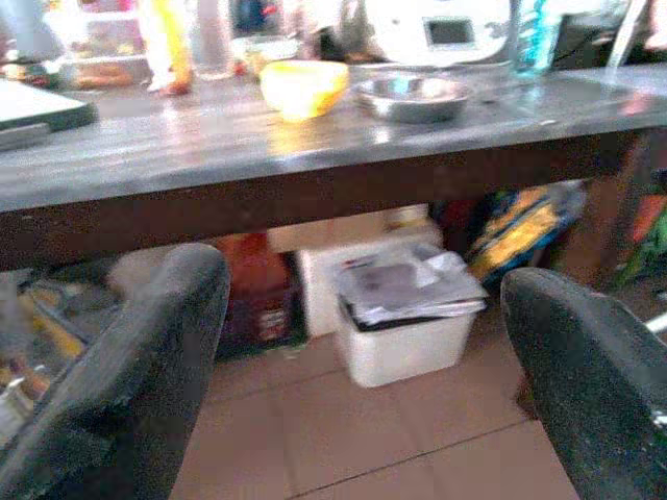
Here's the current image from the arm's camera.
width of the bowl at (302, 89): 0.106 m
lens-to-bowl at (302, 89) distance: 0.507 m
